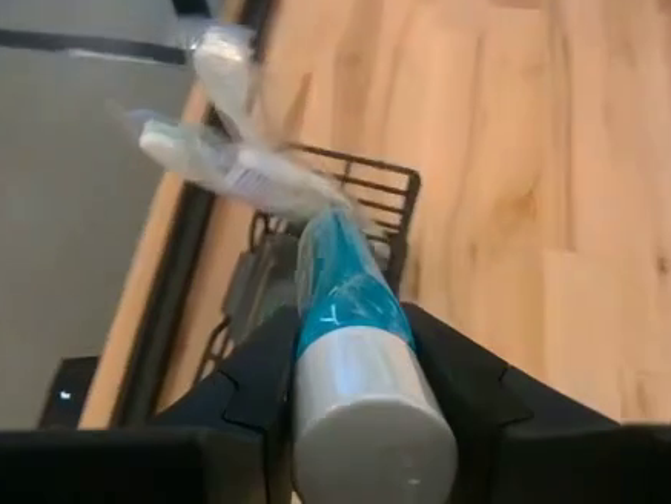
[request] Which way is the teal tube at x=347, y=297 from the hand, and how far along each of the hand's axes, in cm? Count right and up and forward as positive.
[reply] -0.2, +1.3, -1.6
